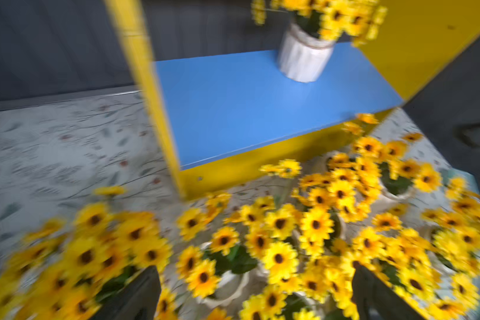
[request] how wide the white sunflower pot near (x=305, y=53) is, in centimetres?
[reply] About 9 centimetres
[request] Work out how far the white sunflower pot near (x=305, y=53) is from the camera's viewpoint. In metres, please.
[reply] About 0.34 metres
